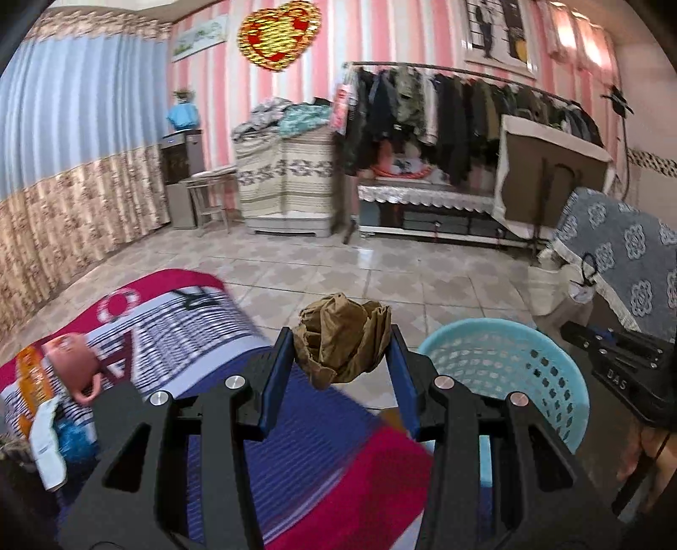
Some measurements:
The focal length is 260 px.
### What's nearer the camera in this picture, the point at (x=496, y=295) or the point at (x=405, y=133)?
The closer one is the point at (x=496, y=295).

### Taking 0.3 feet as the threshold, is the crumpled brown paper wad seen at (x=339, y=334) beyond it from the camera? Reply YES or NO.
YES

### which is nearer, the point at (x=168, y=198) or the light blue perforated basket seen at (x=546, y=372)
The light blue perforated basket seen at (x=546, y=372), by the look of it.

